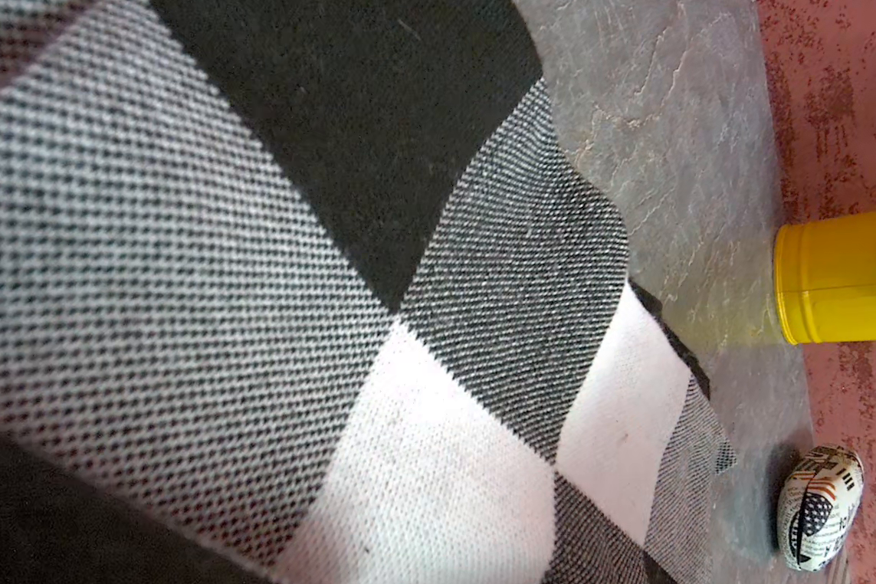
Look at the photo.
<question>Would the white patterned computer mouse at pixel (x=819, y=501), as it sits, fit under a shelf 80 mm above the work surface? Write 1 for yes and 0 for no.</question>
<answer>1</answer>
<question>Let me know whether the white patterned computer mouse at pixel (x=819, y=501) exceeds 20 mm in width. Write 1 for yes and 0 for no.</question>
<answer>1</answer>
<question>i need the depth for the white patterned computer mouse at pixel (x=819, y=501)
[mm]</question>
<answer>339</answer>
